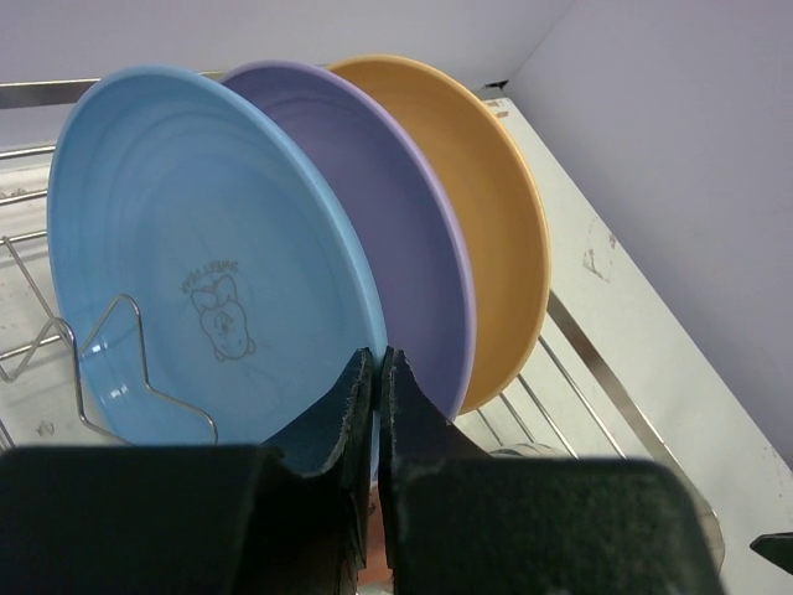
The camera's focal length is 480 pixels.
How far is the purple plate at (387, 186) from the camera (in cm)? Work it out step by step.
Real span ≈ 13.0 cm
Edges: (287, 62), (473, 354)
Span in pixels = √((473 - 287)² + (354 - 62)²) = 346 px
Distance = focal length · real span / span in pixels = 480 · 13.0 / 346 = 18.0 cm
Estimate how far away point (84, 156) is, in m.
0.18
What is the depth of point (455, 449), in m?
0.08
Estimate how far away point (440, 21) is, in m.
0.48
